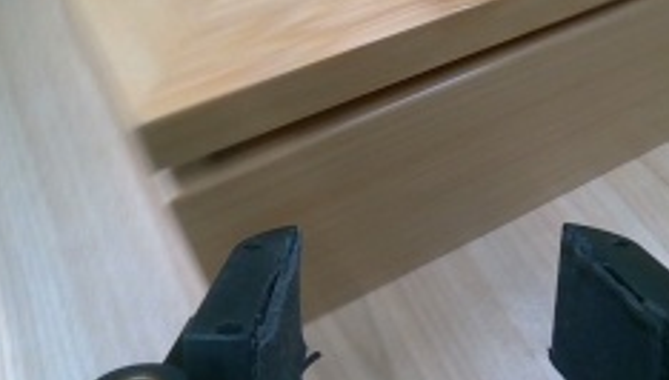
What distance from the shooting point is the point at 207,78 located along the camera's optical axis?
9.3 centimetres

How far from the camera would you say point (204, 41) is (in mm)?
98

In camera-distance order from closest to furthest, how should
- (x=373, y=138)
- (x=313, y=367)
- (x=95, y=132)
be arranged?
(x=373, y=138) < (x=313, y=367) < (x=95, y=132)

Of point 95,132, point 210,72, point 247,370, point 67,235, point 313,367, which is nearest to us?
point 247,370

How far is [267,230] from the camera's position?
0.123 meters

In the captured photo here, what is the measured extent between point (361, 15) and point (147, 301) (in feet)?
0.355

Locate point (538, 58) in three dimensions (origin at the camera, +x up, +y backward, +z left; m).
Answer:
(0.026, -0.122, -0.040)

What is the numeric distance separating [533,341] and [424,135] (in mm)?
74

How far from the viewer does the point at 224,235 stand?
11.8 centimetres

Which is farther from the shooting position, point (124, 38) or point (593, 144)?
point (593, 144)

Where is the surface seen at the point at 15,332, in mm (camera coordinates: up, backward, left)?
(-38, -170, 85)

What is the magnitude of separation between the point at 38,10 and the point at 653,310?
240mm

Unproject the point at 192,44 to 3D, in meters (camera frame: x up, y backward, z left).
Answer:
(0.022, -0.097, 0.021)

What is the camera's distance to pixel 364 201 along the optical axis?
13.2cm

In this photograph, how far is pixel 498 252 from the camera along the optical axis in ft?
0.583

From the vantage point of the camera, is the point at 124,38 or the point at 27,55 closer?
the point at 124,38

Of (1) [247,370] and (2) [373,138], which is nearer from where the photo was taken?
(1) [247,370]

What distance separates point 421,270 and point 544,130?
0.175 ft

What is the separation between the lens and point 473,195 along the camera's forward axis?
15.6 cm

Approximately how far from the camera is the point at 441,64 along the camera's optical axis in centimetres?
10.7

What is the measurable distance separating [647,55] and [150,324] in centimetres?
14.3

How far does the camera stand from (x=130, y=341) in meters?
0.166

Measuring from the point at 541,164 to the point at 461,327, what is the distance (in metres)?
0.049
